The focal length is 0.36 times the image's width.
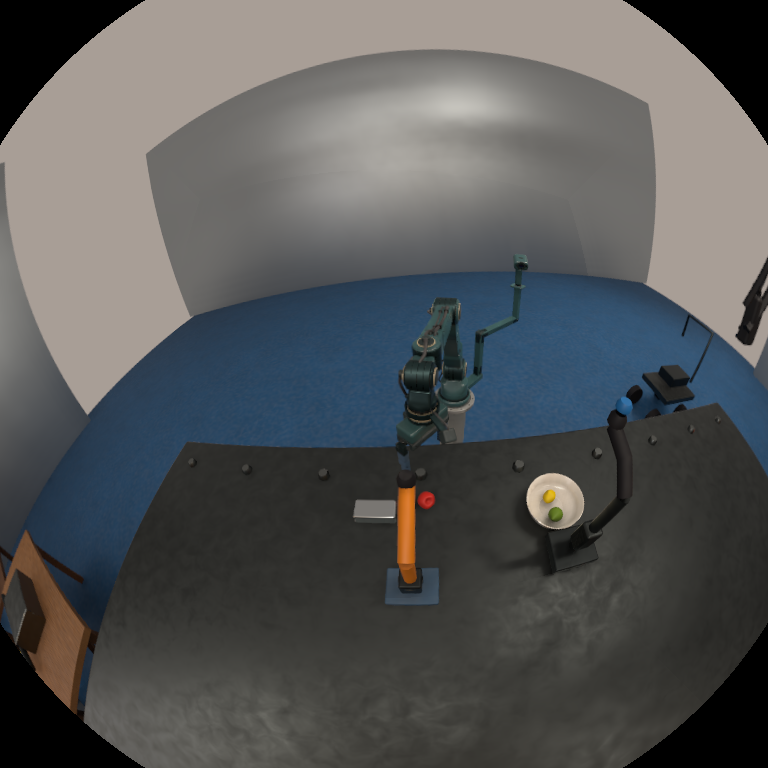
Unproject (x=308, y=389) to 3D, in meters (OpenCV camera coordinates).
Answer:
(-0.827, 0.060, 2.908)

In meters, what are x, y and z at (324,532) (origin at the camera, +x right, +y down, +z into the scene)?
(-0.178, 0.445, 0.721)

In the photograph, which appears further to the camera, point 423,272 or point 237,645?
point 423,272

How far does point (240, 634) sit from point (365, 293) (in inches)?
217.64

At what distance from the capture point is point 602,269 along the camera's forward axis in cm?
526.7

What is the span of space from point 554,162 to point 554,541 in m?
7.36

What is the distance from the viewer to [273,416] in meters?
2.61

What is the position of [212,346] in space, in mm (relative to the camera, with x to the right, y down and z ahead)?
(-3297, -721, 4496)

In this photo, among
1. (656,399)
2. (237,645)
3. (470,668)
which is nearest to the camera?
(470,668)

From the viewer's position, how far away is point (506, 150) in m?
4.00

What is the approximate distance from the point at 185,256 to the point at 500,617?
30.148 ft

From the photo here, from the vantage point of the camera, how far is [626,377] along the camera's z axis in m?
2.28

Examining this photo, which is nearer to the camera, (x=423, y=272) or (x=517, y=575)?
(x=517, y=575)

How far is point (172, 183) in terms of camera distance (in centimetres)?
444.5

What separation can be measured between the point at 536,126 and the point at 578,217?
2464 mm

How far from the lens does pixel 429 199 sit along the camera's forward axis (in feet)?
16.37

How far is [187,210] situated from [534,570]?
902.1cm

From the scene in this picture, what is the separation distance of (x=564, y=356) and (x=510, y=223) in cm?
416.6

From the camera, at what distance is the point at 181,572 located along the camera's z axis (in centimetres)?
57.9

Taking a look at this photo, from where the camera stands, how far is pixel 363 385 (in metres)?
2.83

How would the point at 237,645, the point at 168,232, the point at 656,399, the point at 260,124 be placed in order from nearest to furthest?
the point at 237,645 → the point at 656,399 → the point at 260,124 → the point at 168,232

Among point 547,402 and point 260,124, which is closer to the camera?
point 547,402

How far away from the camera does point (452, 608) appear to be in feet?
1.63
